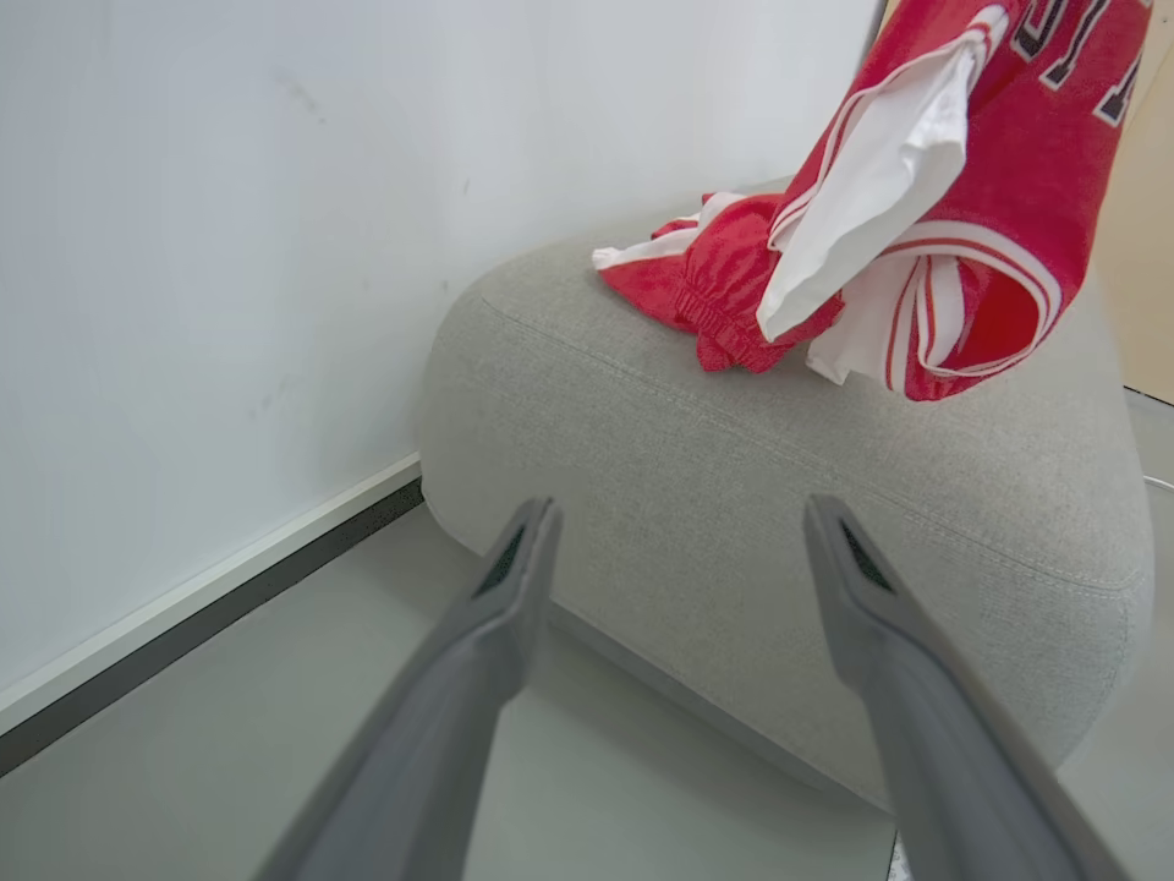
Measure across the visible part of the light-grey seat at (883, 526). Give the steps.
Real size ≈ 53.1 cm
Endpoints: (421, 432), (1152, 581)
Apparent size = √((1152 − 421)² + (581 − 432)²) = 746 px
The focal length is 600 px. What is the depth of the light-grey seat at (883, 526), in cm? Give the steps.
Depth = focal length × real size ÷ apparent size = 600 × 53.1 ÷ 746 = 42.7 cm
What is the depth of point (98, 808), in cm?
39.8
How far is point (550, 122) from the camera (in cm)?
63.5
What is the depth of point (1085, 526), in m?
0.352
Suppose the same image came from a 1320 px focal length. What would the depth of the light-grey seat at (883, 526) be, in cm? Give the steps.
Depth = focal length × real size ÷ apparent size = 1320 × 53.1 ÷ 746 = 94.0 cm
